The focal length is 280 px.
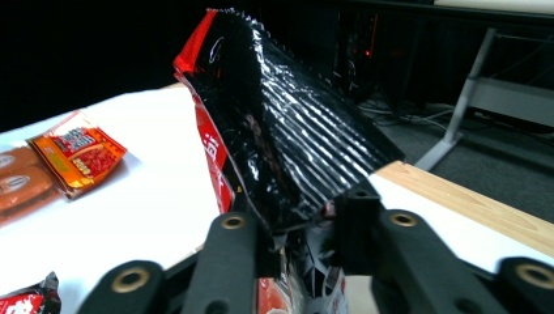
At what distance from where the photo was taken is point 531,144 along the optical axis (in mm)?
1581

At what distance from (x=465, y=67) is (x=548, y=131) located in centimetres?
57.7

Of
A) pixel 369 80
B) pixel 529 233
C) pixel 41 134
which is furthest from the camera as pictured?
pixel 369 80

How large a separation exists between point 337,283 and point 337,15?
63.26 inches

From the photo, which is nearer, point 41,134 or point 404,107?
point 41,134

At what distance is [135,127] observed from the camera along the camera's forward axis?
47.2 centimetres

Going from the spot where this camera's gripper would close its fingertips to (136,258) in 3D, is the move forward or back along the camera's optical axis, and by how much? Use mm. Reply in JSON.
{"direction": "forward", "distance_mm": 158}

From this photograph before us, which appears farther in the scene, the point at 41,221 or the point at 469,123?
the point at 469,123

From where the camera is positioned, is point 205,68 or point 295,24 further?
point 295,24

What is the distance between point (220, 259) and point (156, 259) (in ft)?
0.800

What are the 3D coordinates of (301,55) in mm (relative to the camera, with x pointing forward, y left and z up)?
(1560, -139, 564)

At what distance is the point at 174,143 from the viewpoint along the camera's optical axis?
0.432 metres

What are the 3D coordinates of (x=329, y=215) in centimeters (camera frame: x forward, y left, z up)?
(8.3, -1.6, -1.7)

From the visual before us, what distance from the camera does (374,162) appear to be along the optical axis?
6.8 centimetres

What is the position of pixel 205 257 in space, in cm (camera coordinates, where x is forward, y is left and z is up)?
(6.2, 1.5, -2.2)

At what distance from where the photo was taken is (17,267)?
26.5 cm

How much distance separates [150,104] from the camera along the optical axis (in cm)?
54.4

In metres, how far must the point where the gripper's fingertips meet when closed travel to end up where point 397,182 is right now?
0.290

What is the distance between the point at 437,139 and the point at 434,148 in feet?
0.531

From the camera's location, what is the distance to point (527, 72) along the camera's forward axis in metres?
1.452

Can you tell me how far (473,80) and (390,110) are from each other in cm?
60.9

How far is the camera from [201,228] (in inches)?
11.78

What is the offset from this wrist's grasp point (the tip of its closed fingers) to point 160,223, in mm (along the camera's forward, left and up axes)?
(194, 135, -62)

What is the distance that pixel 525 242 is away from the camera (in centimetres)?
29.2

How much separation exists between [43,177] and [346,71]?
174.8cm

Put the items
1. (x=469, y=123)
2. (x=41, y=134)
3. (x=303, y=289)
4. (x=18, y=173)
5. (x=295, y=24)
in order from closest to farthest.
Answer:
1. (x=303, y=289)
2. (x=18, y=173)
3. (x=41, y=134)
4. (x=295, y=24)
5. (x=469, y=123)

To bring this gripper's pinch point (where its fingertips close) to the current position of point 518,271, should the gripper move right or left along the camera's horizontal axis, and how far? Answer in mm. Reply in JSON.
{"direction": "right", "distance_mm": 41}
